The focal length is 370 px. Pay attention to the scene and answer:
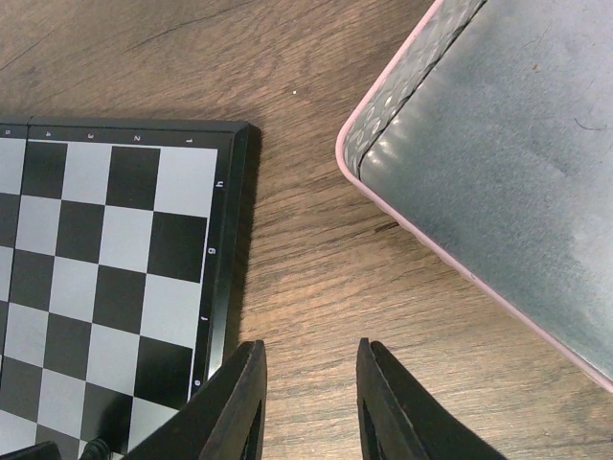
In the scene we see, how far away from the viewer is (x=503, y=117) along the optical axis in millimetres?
152

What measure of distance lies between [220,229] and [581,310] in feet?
0.503

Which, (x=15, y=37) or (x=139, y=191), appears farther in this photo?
(x=15, y=37)

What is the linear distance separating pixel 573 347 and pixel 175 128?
198 mm

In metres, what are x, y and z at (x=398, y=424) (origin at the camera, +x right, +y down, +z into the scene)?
(0.016, 0.032, 0.062)

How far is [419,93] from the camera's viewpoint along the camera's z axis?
0.162 meters

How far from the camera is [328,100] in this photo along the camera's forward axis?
0.178 metres

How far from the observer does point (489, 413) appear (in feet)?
0.505

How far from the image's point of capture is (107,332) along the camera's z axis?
0.194 metres

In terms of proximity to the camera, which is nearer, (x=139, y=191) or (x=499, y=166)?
(x=499, y=166)

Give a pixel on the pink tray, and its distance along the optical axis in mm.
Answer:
(498, 163), 153 mm

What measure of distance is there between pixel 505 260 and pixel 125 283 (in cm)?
17.9

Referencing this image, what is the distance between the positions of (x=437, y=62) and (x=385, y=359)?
0.441ft

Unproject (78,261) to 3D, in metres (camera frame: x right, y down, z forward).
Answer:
(-0.123, 0.017, 0.202)

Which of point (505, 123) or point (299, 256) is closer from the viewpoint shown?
point (505, 123)

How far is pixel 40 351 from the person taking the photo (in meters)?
0.209

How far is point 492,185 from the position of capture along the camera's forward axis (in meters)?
0.153

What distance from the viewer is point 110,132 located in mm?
197
